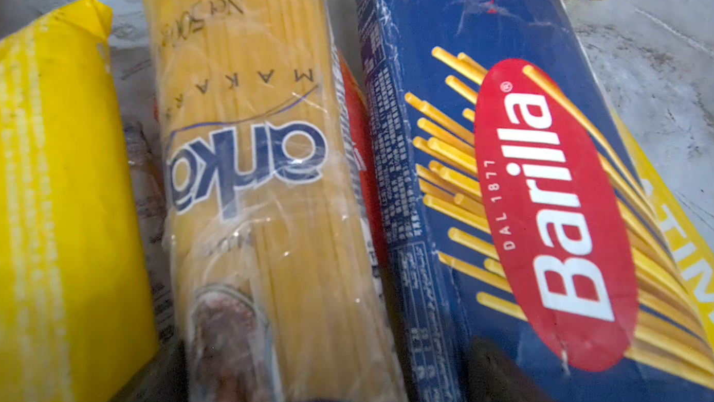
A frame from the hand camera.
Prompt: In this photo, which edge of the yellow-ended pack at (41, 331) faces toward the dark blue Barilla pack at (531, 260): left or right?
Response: Right.

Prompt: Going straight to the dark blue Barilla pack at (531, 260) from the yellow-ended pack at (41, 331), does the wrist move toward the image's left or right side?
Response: Right.

